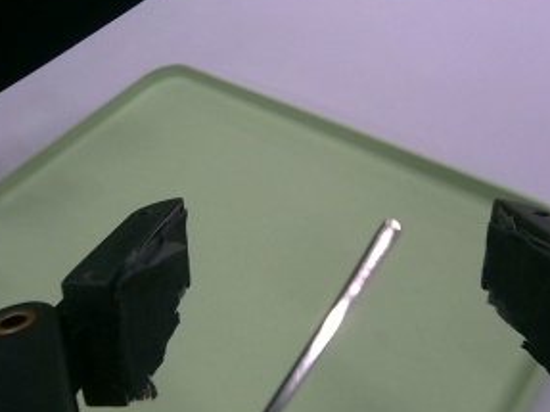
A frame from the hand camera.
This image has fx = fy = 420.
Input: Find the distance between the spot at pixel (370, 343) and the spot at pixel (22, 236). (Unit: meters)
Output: Roughly 0.268 m.
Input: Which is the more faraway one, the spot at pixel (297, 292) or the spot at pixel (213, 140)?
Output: The spot at pixel (213, 140) is further away.
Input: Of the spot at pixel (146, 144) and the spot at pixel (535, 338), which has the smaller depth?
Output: The spot at pixel (535, 338) is nearer the lens.
